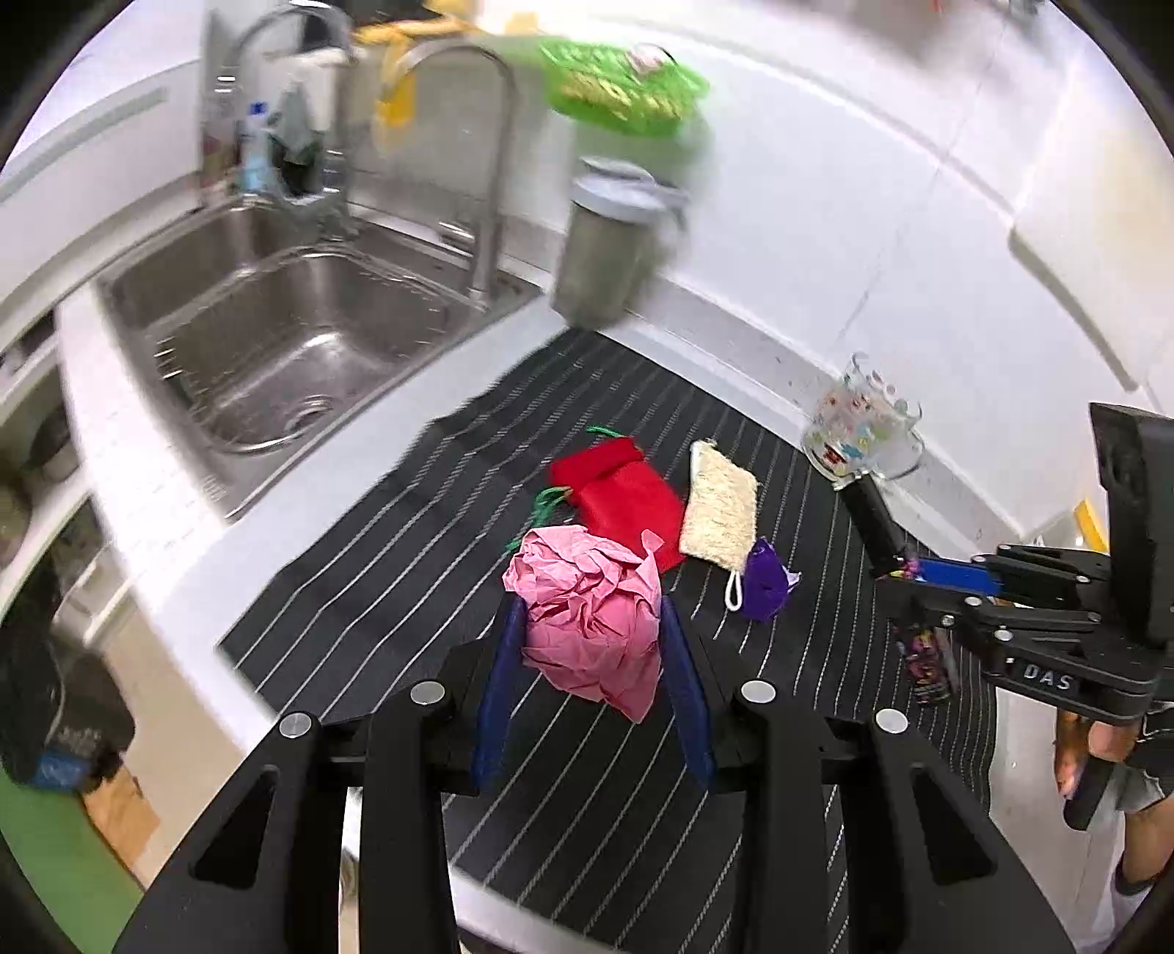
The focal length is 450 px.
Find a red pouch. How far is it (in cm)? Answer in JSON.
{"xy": [624, 492], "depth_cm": 31.4}
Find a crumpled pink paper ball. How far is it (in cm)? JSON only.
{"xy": [595, 617], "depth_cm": 11.8}
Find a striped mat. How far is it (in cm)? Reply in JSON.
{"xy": [412, 558], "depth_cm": 26.1}
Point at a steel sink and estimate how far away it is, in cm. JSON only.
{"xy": [279, 346], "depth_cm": 48.7}
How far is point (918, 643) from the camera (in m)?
0.162
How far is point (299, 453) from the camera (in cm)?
27.5
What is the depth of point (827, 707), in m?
0.266
